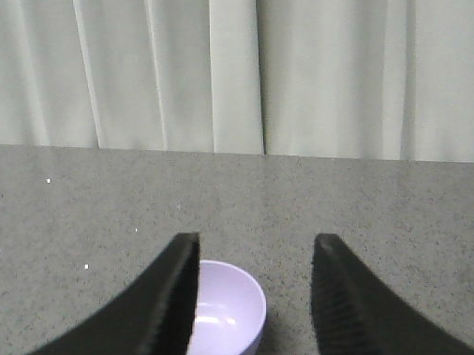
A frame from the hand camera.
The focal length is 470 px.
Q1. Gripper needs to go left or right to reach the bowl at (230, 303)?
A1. I'd say left.

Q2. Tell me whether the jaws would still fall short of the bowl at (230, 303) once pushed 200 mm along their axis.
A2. Yes

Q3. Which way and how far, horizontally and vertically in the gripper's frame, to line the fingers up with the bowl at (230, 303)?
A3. Shift 23 mm to the left and 219 mm down.

